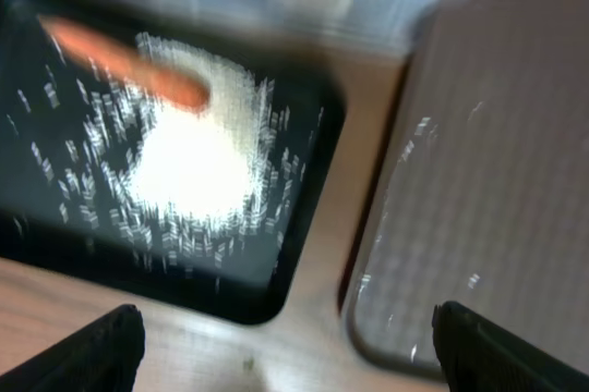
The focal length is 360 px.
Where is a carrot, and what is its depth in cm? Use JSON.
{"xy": [85, 45], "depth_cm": 25.0}
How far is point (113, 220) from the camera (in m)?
0.272
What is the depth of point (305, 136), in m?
0.281
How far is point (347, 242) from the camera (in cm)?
29.2
